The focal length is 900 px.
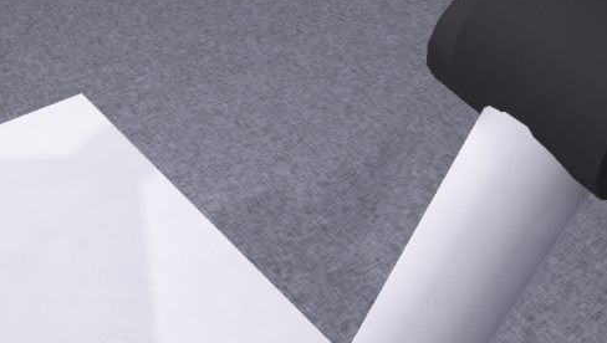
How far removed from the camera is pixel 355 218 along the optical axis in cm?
208.6

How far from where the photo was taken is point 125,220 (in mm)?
979

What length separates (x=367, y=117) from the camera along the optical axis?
7.763 feet

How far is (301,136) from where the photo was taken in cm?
227.5

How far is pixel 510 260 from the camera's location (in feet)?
1.667

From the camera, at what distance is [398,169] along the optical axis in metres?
2.230
